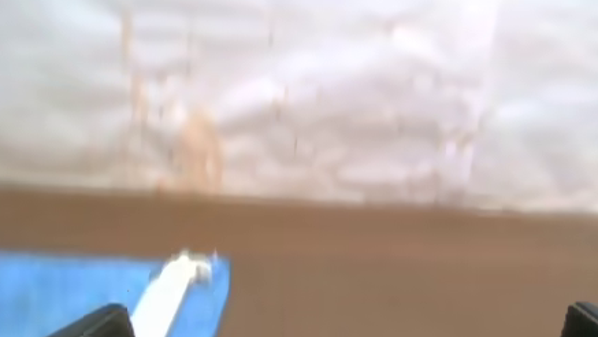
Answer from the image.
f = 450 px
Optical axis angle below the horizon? 22°
